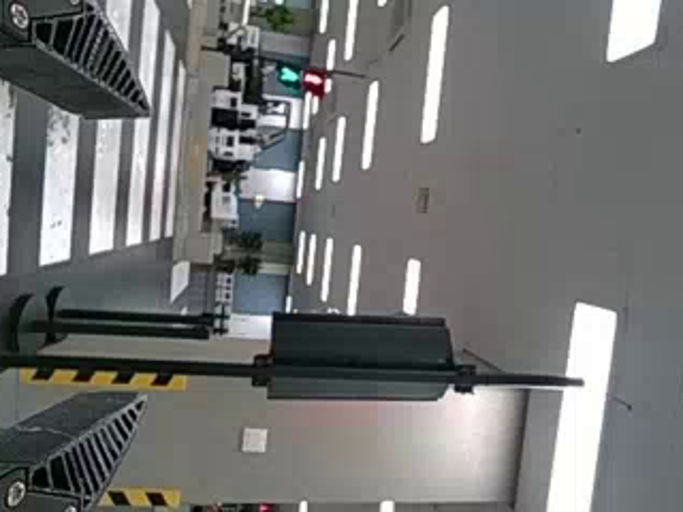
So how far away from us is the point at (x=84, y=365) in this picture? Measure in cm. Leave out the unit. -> 148.1
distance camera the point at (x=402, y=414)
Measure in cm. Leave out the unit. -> 242.2
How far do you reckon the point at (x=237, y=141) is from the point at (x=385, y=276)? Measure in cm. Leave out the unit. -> 457.7
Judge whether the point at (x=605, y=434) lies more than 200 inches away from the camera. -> no
